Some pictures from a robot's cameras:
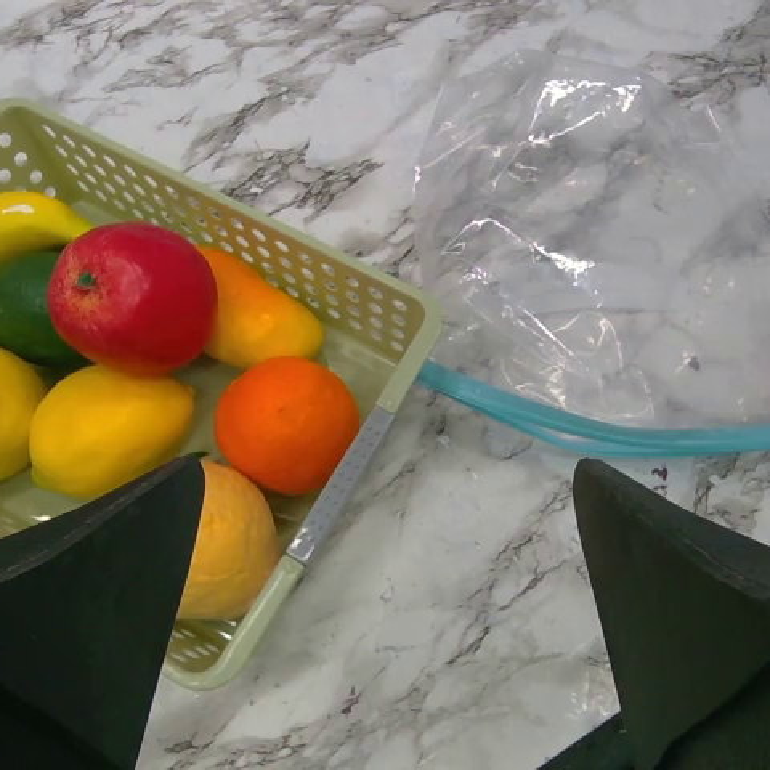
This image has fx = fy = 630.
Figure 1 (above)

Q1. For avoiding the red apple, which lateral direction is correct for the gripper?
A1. Right.

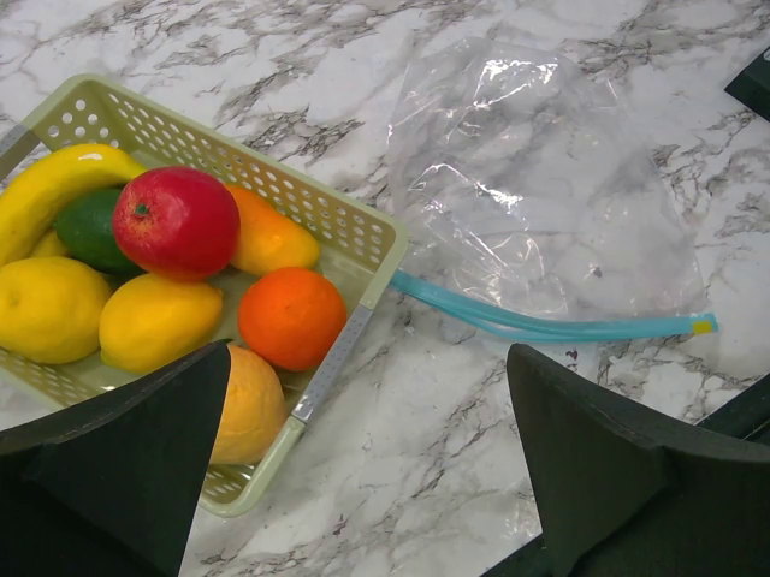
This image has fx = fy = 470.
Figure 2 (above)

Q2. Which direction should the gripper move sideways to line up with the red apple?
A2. Left.

